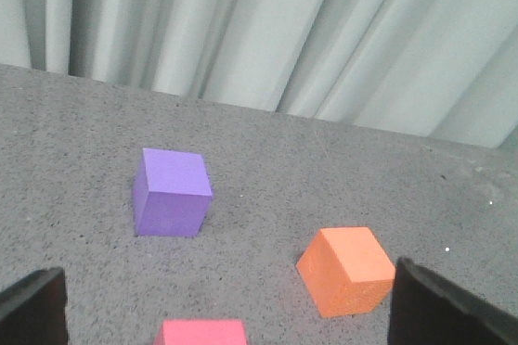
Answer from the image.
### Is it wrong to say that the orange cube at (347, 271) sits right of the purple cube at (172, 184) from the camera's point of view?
No.

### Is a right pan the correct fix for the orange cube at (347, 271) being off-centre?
Yes.

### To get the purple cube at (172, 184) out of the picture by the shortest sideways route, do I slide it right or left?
Left.

